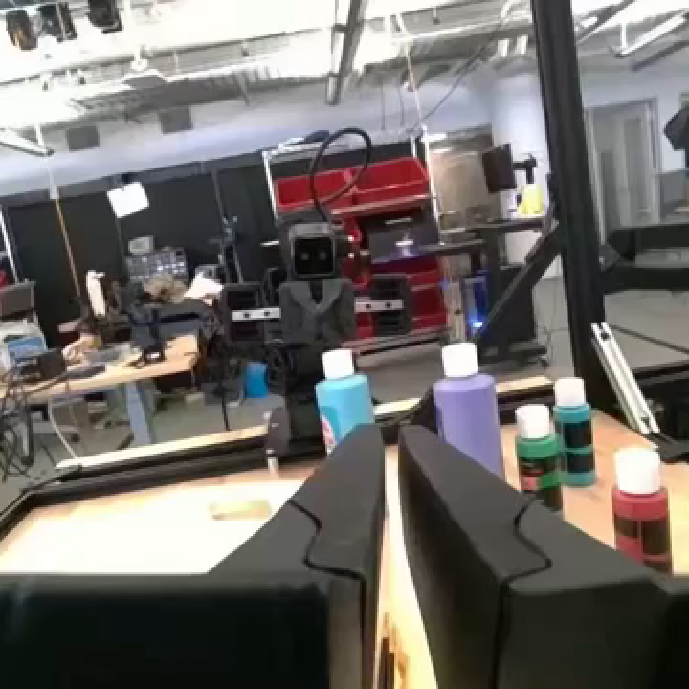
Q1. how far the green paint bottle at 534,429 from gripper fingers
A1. ~43.9 cm.

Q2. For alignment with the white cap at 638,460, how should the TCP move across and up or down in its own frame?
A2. Right by 18.4 cm and down by 14.6 cm.

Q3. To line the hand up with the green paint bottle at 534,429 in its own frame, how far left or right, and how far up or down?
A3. Right by 15.6 cm and down by 18.3 cm.

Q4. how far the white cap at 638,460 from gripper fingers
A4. ~34.6 cm.

